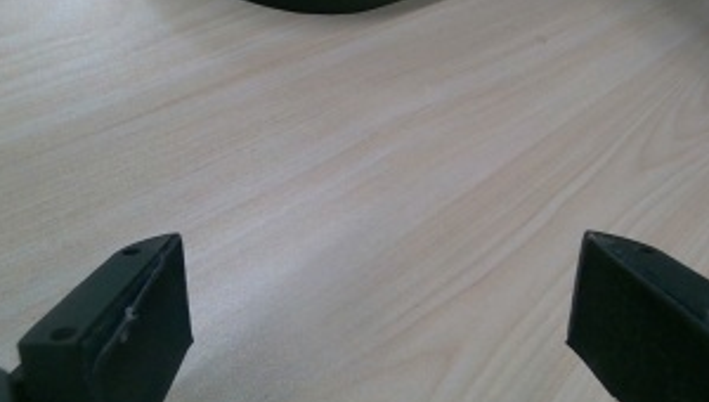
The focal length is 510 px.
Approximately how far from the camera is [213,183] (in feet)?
0.534

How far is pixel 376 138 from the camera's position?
0.644 ft

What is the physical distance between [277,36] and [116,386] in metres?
0.169

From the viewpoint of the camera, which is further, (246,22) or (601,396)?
(246,22)

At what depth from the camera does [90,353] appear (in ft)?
0.205

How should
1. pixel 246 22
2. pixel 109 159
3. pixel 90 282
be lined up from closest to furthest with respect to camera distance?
pixel 90 282, pixel 109 159, pixel 246 22

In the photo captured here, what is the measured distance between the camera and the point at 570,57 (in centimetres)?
27.0

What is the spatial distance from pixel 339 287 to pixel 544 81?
0.516 ft

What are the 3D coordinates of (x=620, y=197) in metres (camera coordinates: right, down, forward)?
(0.113, -0.001, 0.223)

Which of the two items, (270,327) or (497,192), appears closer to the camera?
(270,327)

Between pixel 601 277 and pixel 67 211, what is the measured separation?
136mm

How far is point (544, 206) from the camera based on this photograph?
20.5 cm

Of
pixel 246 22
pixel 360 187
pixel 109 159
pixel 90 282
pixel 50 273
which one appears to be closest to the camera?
pixel 90 282

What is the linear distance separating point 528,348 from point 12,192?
16.3 centimetres

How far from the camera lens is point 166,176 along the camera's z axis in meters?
0.159

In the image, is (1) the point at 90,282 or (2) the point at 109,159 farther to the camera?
(2) the point at 109,159

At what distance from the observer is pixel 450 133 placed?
211mm

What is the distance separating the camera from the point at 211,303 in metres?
0.141

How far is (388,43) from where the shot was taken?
22.9 cm

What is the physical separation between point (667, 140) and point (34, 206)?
27.0cm

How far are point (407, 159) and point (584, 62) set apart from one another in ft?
0.446

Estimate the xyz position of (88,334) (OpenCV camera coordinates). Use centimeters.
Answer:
(-3.4, 1.7, 6.3)

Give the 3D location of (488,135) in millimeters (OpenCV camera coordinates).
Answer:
(55, -27, 217)
